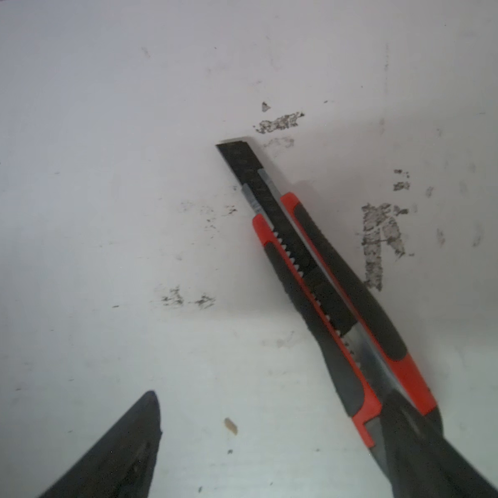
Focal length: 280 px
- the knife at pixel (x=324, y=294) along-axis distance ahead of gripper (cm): 5.6
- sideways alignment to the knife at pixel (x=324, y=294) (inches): 1.1 to the right
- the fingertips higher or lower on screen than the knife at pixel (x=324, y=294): lower
